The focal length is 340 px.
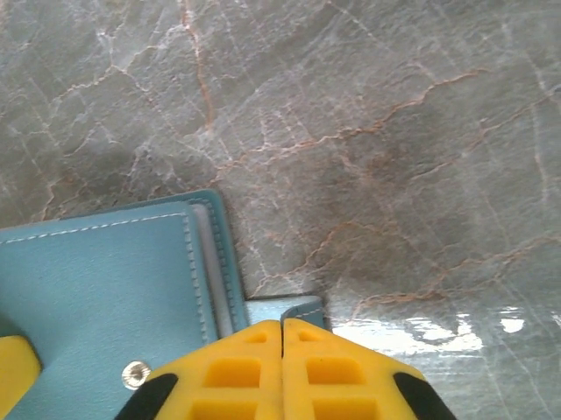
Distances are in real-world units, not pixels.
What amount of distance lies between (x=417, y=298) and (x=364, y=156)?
0.05m

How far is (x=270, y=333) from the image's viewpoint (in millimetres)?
81

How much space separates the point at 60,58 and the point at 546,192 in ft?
0.55

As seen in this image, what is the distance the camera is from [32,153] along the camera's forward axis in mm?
138

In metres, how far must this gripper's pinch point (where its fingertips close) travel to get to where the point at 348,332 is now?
0.03

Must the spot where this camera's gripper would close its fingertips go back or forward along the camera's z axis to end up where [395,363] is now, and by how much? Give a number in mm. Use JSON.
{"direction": "back", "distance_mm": 27}

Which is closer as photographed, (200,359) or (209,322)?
(200,359)

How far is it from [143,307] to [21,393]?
0.04 metres

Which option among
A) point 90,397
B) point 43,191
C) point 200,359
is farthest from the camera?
point 43,191

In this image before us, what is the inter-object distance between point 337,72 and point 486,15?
0.04m

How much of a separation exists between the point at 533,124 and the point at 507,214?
2.5 centimetres

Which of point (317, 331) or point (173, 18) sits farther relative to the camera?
point (173, 18)

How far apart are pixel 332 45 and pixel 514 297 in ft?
0.30

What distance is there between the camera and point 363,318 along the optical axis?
11.2 cm

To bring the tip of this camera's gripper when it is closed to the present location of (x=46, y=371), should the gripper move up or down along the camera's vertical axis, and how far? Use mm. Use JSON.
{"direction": "down", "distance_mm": 20}

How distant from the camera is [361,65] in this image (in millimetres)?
99

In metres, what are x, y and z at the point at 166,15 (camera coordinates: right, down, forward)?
(-0.039, -0.064, 0.112)

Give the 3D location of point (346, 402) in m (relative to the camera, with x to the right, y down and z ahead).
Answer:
(0.011, 0.033, 0.057)

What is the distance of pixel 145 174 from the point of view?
125mm

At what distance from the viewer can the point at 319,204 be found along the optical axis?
109 millimetres

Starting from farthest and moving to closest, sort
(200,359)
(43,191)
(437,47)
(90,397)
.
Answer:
(43,191), (90,397), (437,47), (200,359)

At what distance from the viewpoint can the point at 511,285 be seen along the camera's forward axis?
98mm

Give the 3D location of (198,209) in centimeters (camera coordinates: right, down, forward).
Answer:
(-2.7, 0.1, 10.7)

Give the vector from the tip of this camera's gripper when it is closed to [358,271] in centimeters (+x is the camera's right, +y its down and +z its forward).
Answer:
(2.3, -1.4, 1.6)

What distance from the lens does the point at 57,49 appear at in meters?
0.13

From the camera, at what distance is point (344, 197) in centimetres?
10.7

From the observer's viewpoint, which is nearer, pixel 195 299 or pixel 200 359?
pixel 200 359
